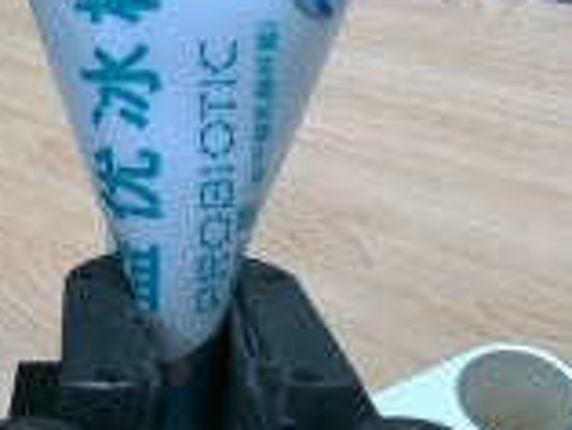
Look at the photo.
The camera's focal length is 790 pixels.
What distance is point <471, 173> from the camera at?
A: 11.3 centimetres
B: 19.3 centimetres
C: 32.9 centimetres
D: 56.1 centimetres
C
depth from camera for the toothpaste tube at <191, 71>
A: 7.0 centimetres
B: 11.9 centimetres
A
How far off is point <318, 129> from whoever took this picture?
A: 35.1 centimetres
B: 77.2 centimetres
A
